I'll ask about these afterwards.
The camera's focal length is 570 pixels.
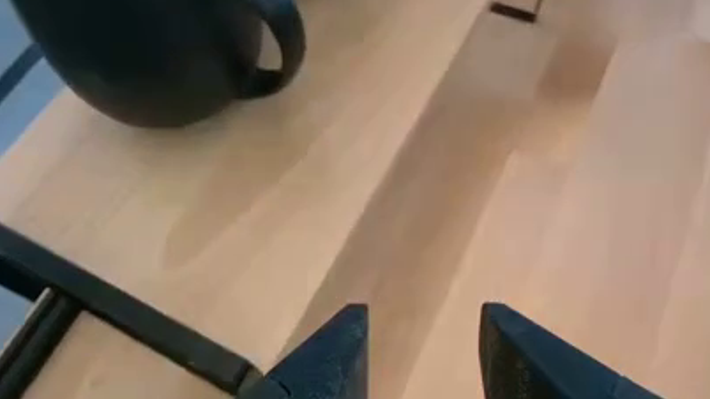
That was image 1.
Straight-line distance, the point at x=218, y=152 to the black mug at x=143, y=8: 9.3 cm.
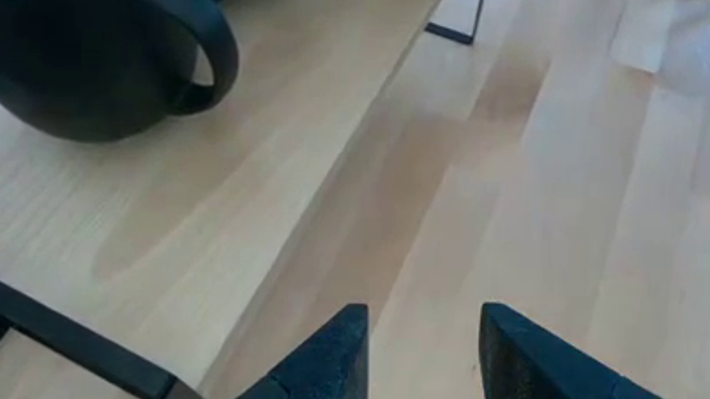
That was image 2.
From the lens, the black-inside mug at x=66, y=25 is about 22.3 cm away.
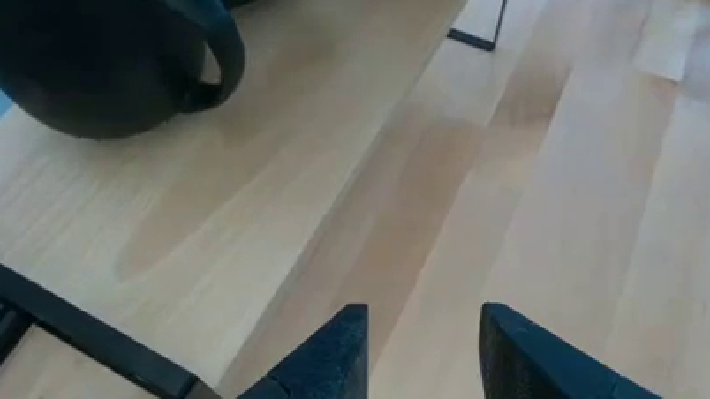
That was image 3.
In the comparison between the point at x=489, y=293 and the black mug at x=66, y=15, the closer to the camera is the black mug at x=66, y=15.
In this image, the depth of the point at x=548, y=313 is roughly 40.5 cm.
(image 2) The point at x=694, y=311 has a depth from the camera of 40.3 cm.
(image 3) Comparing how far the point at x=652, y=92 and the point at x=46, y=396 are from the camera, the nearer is the point at x=46, y=396.
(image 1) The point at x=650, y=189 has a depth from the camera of 42.8 cm.
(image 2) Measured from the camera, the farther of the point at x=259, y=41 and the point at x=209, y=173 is the point at x=259, y=41.
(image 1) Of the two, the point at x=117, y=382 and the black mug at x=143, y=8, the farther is the point at x=117, y=382.
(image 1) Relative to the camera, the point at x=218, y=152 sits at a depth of 30.0 cm.
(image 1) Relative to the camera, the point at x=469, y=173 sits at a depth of 44.9 cm.
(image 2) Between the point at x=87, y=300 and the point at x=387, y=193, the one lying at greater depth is the point at x=387, y=193.
